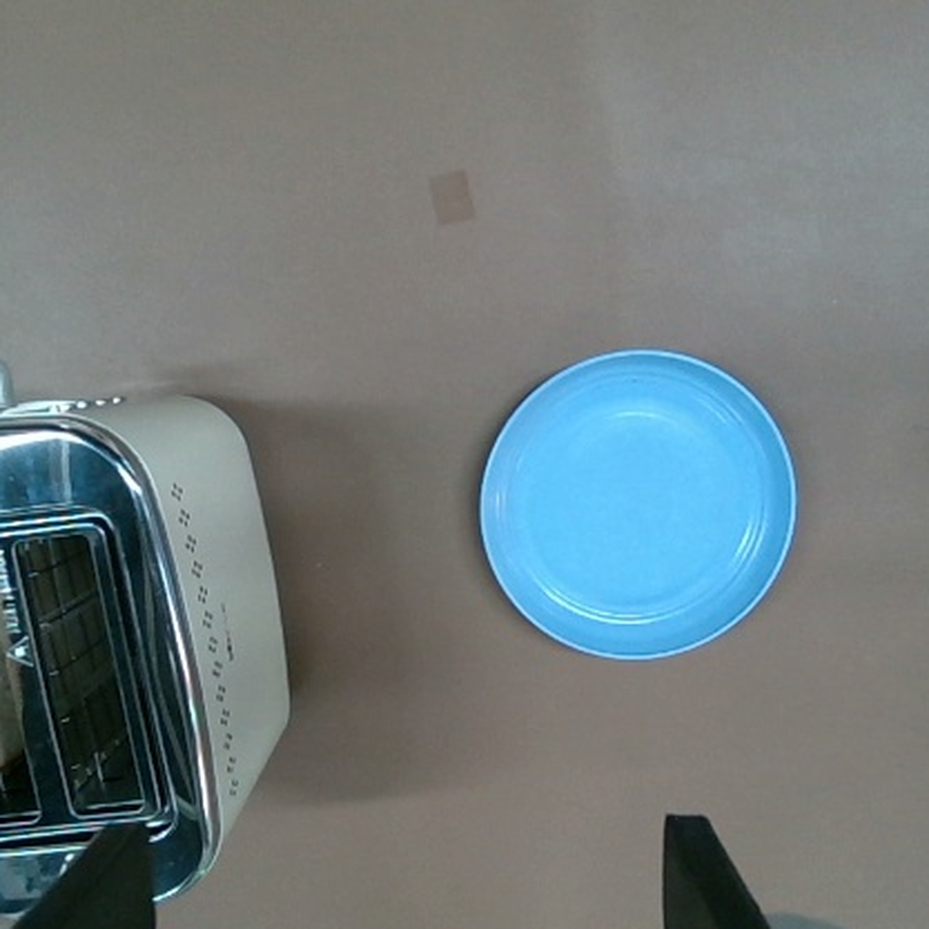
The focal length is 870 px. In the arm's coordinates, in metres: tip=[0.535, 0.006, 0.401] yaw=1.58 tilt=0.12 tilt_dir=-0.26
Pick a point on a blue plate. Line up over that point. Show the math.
Blue plate: at (636, 489)
Where the gripper would land: (471, 478)
Gap right in the image ≈ 0.107 m
Gap up in the image ≈ -0.008 m
Image right, in the arm's axes = (cos(yaw), sin(yaw)) = (cos(1.58), sin(1.58)) = (-0.009, 1.000)
Image up, in the arm's axes = (-sin(yaw), cos(yaw)) = (-1.000, -0.009)
Move = gap right × image right + gap up × image up = 0.107 × (-0.009, 1.000) + (-0.008) × (-1.000, -0.009) = (0.007, 0.107) m
New position = tip + move = (0.535, 0.006) + (0.007, 0.107) = (0.542, 0.113) m
Length of the move = √(0.007² + 0.107²) = 0.107 m
Lined up before the move (within 0.02 m)? 0.107 ≥ 0.02, so no
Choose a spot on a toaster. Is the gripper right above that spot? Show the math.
Toaster: at (112, 515)
Where the gripper would land: (471, 478)
Gap right in the image ≈ -0.156 m
Gap up in the image ≈ 0.016 m (measured in the arm's xy plane; from this camera angle, the point appears below the landing spot)
Image right, in the arm's axes = (cos(yaw), sin(yaw)) = (cos(1.58), sin(1.58)) = (-0.009, 1.000)
Image up, in the arm's axes = (-sin(yaw), cos(yaw)) = (-1.000, -0.009)
Move = gap right × image right + gap up × image up = -0.156 × (-0.009, 1.000) + 0.016 × (-1.000, -0.009) = (-0.015, -0.156) m
New position = tip + move = (0.535, 0.006) + (-0.015, -0.156) = (0.520, -0.150) m
Length of the move = √((-0.015)² + (-0.156)²) = 0.157 m
Lined up (within 0.02 m)? 0.157 ≥ 0.02, so no
